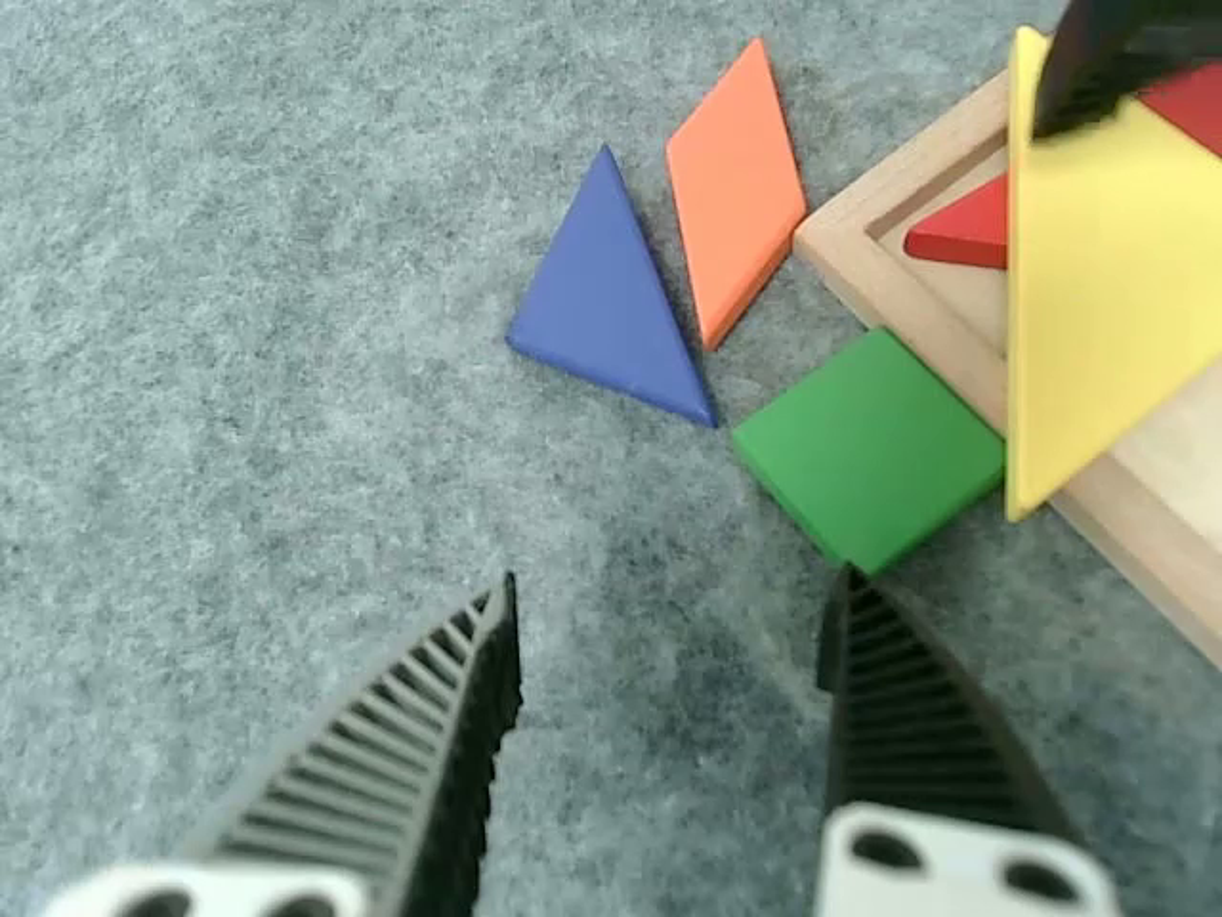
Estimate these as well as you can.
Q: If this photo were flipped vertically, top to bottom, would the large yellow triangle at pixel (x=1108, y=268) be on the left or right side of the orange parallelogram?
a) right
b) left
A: a
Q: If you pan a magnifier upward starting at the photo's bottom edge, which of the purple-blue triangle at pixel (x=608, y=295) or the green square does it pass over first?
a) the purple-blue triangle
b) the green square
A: b
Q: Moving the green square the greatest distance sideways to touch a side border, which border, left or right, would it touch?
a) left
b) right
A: a
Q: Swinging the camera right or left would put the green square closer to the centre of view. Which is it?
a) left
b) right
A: b
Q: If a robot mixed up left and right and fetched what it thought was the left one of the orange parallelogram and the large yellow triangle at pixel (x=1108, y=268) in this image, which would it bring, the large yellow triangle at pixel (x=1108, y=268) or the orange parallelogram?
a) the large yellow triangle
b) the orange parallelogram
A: a
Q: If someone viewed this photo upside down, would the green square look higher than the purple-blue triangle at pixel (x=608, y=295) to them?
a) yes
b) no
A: a
